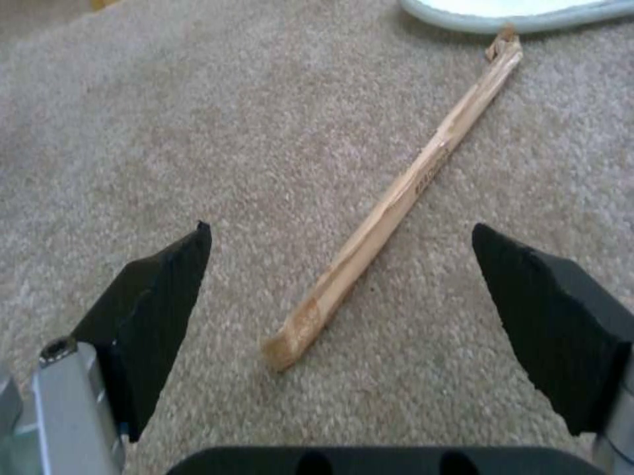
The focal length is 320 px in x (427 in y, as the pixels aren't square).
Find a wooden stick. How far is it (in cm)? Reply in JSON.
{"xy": [409, 185], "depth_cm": 17.6}
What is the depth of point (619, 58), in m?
0.231
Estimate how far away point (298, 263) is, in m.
0.181
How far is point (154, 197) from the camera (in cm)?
23.1
